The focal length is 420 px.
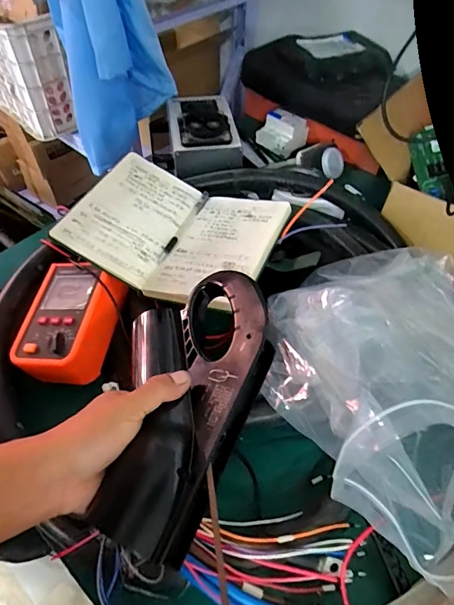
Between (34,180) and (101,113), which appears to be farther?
(34,180)

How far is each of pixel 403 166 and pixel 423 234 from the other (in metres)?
0.12

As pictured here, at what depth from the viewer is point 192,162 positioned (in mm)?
730

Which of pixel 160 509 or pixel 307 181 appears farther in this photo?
pixel 307 181

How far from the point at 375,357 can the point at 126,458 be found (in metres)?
0.29

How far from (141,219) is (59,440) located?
1.230 feet

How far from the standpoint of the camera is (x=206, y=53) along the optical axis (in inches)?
40.73

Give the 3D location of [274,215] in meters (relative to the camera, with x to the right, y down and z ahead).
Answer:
(0.067, -0.124, 0.595)

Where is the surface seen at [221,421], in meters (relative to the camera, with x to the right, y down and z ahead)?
(-0.005, 0.092, 0.325)

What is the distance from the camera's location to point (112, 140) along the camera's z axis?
0.87m

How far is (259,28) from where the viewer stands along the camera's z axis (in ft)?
3.34

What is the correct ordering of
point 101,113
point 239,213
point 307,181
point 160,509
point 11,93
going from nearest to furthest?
point 160,509 → point 239,213 → point 307,181 → point 101,113 → point 11,93

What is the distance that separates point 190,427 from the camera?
1.067 ft

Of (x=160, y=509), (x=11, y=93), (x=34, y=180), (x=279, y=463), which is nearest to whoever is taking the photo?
(x=160, y=509)

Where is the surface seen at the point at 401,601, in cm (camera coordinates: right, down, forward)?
(16.5, 28.3, 39.4)

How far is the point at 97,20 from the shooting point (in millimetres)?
658

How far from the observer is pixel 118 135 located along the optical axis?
2.826 ft

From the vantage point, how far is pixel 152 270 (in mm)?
571

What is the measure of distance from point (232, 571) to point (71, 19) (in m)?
0.82

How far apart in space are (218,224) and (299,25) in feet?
2.32

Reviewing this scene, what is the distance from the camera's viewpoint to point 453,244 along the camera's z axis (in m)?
0.68

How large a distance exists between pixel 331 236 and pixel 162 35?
64.2cm

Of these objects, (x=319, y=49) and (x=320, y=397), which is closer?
(x=320, y=397)
